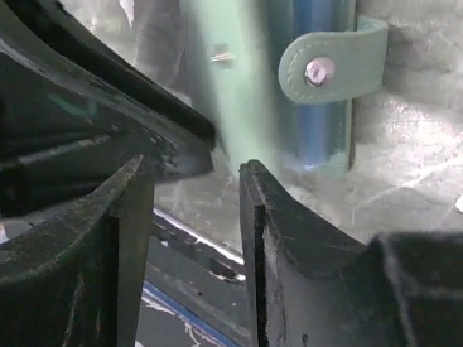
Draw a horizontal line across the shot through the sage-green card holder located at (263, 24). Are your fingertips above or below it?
below

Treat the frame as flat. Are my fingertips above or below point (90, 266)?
above

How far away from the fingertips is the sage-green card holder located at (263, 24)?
around 5.3 cm

